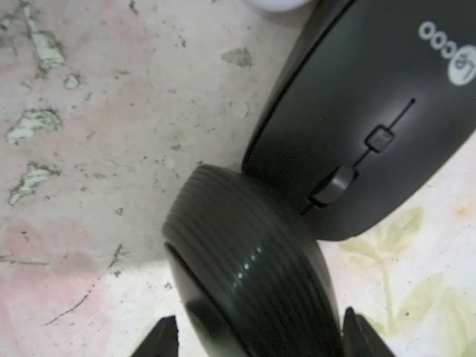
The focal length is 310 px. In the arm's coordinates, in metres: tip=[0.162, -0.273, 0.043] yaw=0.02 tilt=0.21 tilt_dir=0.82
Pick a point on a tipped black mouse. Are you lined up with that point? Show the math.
Tipped black mouse: at (256, 302)
Where the gripper would land: (249, 265)
Gap right in the image ≈ -0.003 m
Gap up in the image ≈ 0.026 m, ignoring height (the point only appears below the landing spot because of the viewpoint)
Image right, in the arm's axes = (cos(yaw), sin(yaw)) = (cos(0.02), sin(0.02)) = (1.000, 0.020)
Image up, in the arm's axes = (-sin(yaw), cos(yaw)) = (-0.020, 1.000)
Move = gap right × image right + gap up × image up = -0.003 × (1.000, 0.020) + 0.026 × (-0.020, 1.000) = (-0.004, 0.026) m
Target = tip + move = (0.162, -0.273) + (-0.004, 0.026) = (0.158, -0.247) m
Length of the move = √((-0.004)² + 0.026²) = 0.026 m
Lined up (within 0.02 m)? 0.026 ≥ 0.02, so no
